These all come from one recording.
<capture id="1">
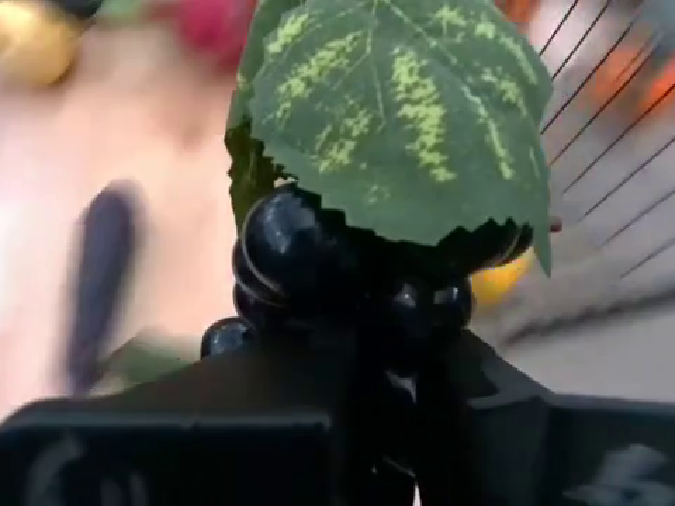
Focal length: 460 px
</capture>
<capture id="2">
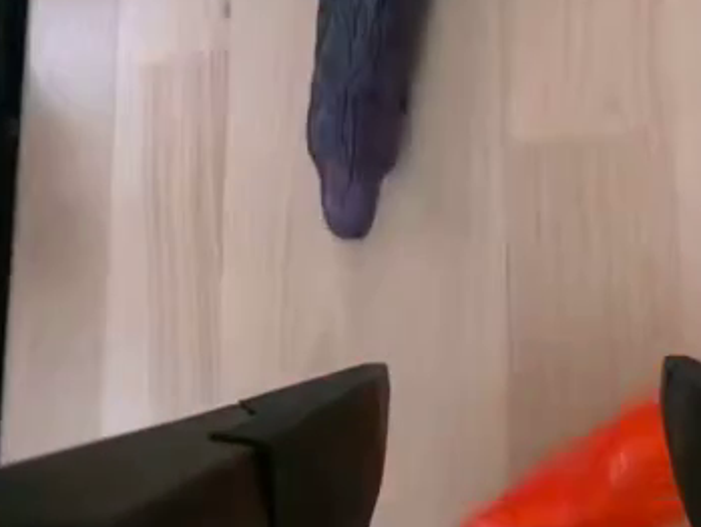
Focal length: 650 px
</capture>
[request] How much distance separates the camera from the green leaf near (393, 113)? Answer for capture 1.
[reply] 8.0 centimeters
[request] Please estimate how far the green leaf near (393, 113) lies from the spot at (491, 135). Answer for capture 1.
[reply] 1.7 centimeters
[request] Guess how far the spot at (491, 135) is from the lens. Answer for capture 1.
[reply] 8.0 centimeters
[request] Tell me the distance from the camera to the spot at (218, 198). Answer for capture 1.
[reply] 37.4 centimeters
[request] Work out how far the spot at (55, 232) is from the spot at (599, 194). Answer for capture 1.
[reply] 45.0 centimeters
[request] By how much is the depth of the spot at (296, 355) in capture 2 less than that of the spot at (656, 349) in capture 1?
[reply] 13.6 centimeters
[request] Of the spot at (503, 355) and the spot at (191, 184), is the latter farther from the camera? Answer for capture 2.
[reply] Yes
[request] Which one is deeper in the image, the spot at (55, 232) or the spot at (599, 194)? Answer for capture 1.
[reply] The spot at (599, 194)
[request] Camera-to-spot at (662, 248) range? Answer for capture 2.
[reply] 15.6 centimeters
